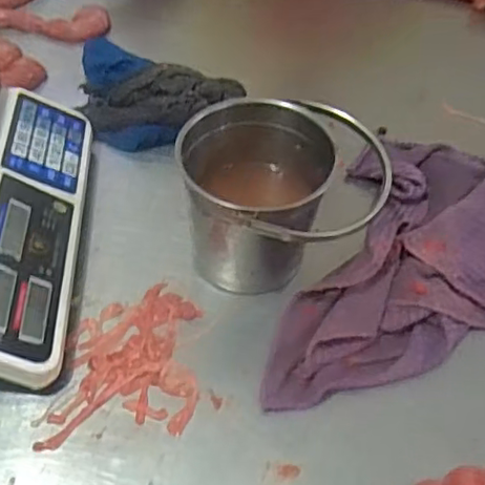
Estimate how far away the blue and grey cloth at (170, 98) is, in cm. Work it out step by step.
Endpoints: (85, 43), (245, 96)
Physical size ~ 19.8 cm
Size in pixels = sqrt((245 - 85)**2 + (96 - 43)**2) = 169 px
Focal length ~ 650 px
Distance = focal length * physical size / size in pixels = 650 * 19.8 / 169 = 76.2 cm
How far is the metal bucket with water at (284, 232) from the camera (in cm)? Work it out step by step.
Endpoints: (180, 171), (392, 171)
Physical size ~ 19.1 cm
Size in pixels = 392 - 180 = 212 px
Distance = focal length * physical size / size in pixels = 650 * 19.1 / 212 = 58.6 cm
